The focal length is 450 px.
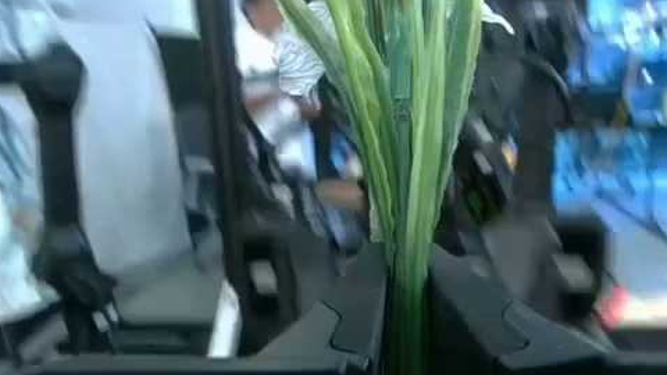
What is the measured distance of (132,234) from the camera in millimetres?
3271

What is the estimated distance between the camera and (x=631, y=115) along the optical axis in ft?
12.844

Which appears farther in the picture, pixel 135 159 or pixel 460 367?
pixel 135 159

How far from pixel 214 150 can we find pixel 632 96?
449.3 cm

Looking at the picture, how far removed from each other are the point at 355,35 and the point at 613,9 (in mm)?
4795

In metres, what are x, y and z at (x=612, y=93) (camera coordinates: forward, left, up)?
(3.948, -2.566, 0.864)

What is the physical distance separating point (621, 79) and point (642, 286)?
234.8 cm

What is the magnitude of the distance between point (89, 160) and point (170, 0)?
4.255ft

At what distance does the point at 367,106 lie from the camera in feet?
0.353

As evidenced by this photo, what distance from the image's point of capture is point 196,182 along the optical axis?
3.374 metres

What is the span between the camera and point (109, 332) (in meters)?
0.658

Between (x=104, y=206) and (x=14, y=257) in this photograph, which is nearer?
(x=14, y=257)

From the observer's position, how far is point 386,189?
0.347ft

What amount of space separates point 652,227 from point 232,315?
12.142ft

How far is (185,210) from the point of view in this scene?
3587mm

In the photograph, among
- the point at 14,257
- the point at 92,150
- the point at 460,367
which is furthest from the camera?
the point at 92,150

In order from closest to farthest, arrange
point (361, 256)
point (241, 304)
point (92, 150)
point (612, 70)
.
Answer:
point (361, 256) → point (241, 304) → point (92, 150) → point (612, 70)

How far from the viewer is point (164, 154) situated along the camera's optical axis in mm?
3447

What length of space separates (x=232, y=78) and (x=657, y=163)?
461.2 cm

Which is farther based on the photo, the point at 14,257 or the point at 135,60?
the point at 135,60

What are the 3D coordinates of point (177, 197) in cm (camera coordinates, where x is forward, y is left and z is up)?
(354.4, 118.9, -8.0)

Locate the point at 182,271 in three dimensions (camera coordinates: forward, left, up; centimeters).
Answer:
(330.1, 107.0, -60.1)

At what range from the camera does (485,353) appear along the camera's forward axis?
6.0cm
